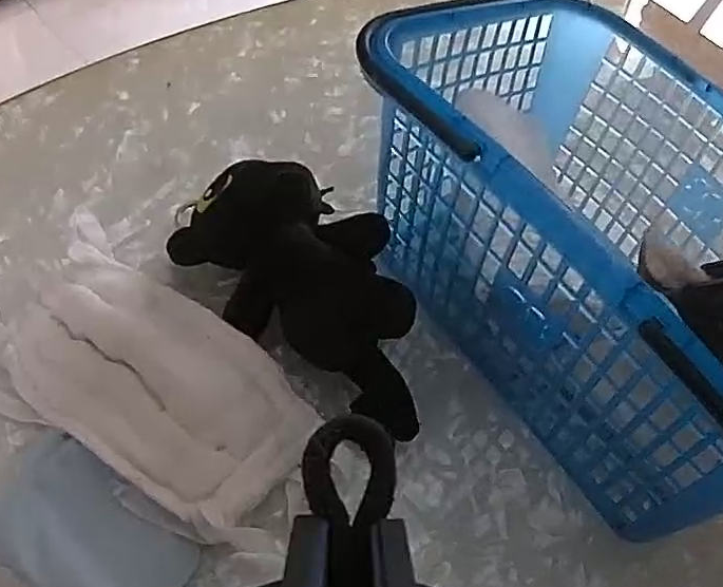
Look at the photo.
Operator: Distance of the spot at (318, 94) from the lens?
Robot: 458mm
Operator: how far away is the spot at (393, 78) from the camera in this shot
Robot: 250mm
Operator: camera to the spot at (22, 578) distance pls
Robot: 228mm
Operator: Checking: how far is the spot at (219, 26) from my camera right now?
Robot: 504mm
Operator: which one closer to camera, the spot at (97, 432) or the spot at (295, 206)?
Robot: the spot at (97, 432)
